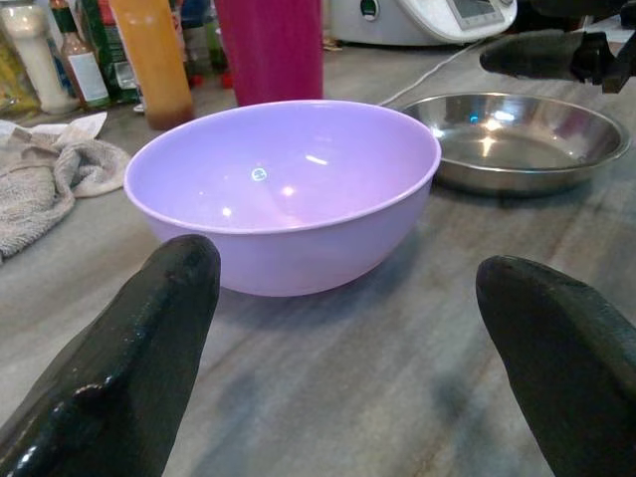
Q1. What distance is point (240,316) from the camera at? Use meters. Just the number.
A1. 0.187

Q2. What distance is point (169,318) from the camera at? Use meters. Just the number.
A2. 0.068

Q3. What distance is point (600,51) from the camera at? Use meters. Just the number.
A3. 0.210

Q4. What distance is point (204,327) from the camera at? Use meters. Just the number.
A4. 0.091

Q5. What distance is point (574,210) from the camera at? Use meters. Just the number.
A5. 0.244

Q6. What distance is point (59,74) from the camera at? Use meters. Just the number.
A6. 0.475

